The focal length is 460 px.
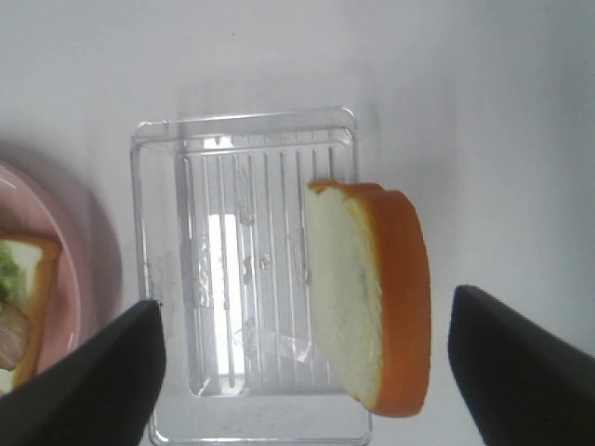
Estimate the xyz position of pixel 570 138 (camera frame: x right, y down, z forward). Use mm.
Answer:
(170, -42, 291)

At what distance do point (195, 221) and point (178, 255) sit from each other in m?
0.028

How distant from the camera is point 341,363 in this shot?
232 millimetres

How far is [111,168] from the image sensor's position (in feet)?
1.069

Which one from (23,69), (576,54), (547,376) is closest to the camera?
(547,376)

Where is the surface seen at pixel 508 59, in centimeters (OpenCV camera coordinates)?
(13.1, -9.1, 29.3)

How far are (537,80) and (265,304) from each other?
22.7 cm

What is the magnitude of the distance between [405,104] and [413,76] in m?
0.018

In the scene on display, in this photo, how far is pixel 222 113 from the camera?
315 millimetres

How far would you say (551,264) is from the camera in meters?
0.297

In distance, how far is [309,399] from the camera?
12.64 inches

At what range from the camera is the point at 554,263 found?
0.297 m

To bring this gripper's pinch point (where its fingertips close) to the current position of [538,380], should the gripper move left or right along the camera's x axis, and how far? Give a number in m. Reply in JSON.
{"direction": "right", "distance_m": 0.041}

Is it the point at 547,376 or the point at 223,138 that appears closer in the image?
the point at 547,376

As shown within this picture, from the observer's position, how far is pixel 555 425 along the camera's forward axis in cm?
7.6

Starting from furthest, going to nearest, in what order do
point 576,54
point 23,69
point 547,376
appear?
point 23,69
point 576,54
point 547,376

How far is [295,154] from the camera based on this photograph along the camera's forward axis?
311 mm

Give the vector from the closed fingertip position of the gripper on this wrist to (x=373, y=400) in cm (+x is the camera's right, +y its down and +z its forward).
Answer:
(3.1, 4.8, 7.1)

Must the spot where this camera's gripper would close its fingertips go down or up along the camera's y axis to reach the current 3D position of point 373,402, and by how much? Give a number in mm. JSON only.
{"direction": "down", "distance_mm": 49}

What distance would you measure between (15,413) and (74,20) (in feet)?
1.035

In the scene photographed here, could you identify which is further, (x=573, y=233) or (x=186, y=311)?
(x=186, y=311)

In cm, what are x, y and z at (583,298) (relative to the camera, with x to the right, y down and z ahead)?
(18.1, 5.9, 29.7)

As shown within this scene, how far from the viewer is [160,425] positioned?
1.097 ft

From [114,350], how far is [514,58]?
0.289 meters

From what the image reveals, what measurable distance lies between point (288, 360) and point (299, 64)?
0.201m

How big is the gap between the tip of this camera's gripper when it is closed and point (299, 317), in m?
0.202

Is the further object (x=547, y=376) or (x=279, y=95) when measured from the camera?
(x=279, y=95)
